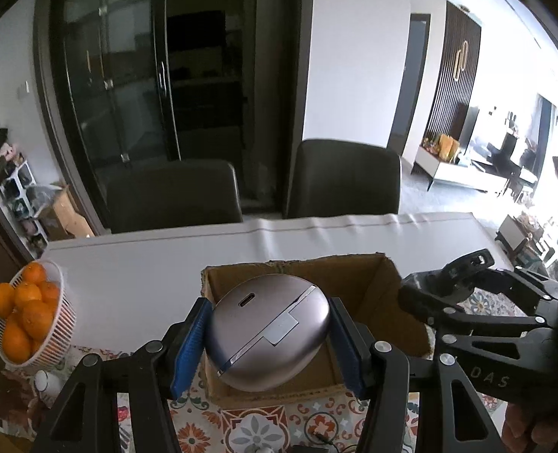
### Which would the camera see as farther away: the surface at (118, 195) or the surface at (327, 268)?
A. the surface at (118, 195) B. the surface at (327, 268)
A. the surface at (118, 195)

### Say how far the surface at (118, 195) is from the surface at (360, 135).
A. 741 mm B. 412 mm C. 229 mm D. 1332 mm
D. 1332 mm

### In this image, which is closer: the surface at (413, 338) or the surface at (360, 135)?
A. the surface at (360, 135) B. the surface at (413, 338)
B. the surface at (413, 338)

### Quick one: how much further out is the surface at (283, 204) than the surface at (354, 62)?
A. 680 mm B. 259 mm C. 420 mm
A. 680 mm

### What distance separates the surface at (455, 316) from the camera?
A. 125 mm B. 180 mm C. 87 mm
C. 87 mm

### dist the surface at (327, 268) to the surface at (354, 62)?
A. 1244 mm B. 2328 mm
A. 1244 mm

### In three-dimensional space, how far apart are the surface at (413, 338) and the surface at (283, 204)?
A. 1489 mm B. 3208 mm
A. 1489 mm

